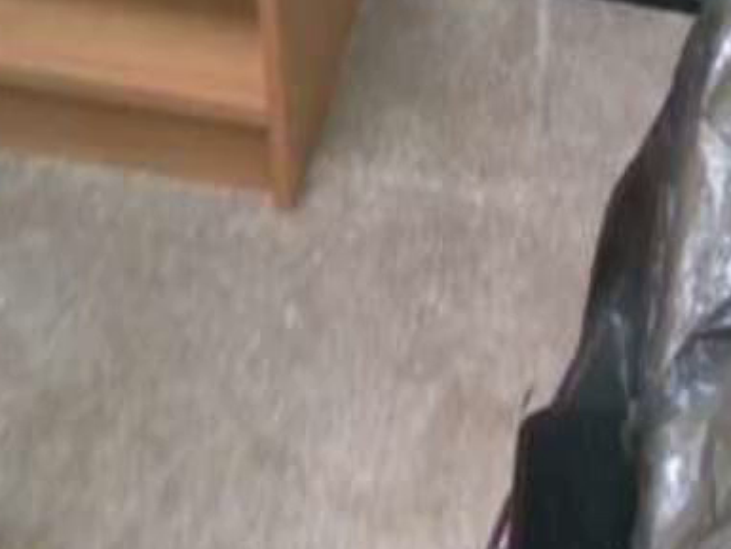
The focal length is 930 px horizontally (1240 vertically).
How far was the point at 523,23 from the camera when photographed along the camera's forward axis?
0.933 meters

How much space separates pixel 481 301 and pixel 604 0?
0.369 meters

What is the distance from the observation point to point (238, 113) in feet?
2.441

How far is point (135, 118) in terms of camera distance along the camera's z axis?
784 mm

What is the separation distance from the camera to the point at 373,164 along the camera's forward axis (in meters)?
0.809

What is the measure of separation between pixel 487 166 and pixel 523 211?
0.052 meters

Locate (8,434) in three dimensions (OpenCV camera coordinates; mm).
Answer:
(-214, 76, 641)

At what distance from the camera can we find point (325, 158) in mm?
815

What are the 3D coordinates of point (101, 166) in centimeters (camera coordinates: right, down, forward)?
(-19.7, -6.2, 79.9)

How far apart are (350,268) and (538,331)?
0.150m

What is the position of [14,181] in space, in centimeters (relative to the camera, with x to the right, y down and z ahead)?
(-25.5, -5.1, 78.7)

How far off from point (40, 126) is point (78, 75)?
0.064m

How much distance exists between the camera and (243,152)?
780 mm

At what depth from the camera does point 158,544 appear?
60.3 cm

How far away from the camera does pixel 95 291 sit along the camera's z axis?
732mm

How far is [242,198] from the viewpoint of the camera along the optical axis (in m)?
0.787

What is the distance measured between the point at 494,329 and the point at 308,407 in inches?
5.57

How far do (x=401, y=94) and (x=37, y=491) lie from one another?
399mm
